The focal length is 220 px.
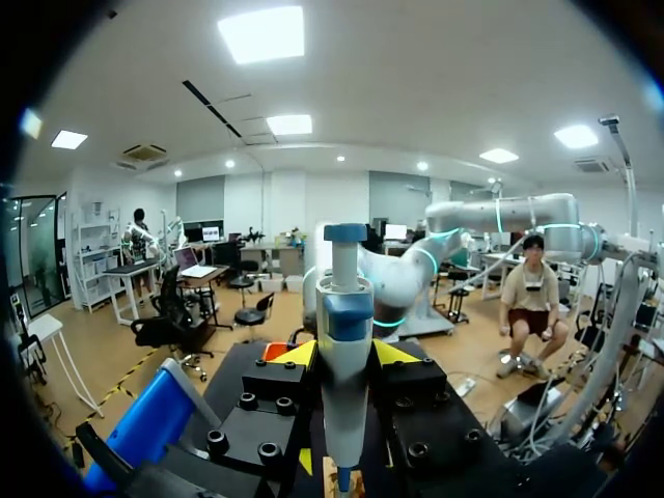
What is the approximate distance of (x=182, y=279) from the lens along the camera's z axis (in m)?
1.59

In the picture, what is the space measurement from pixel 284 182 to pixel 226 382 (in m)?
5.04

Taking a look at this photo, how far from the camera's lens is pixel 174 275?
51.33 inches

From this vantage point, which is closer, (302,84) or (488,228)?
(488,228)

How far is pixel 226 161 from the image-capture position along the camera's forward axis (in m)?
3.76

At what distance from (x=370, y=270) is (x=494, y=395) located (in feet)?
5.63

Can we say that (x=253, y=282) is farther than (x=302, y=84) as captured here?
Yes

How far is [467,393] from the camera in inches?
49.51

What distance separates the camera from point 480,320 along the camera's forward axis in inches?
98.69

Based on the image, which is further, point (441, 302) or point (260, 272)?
point (260, 272)

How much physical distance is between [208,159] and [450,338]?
493.0cm

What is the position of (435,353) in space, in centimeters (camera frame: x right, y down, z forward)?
(90.4, 91.4, 187.6)

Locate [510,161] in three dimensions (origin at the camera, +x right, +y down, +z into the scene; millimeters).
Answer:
(3440, -2009, 3178)

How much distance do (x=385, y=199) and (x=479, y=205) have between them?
200.21 inches

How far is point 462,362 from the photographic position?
5.490ft

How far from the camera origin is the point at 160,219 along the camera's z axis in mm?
4271

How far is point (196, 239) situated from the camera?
4.93 meters
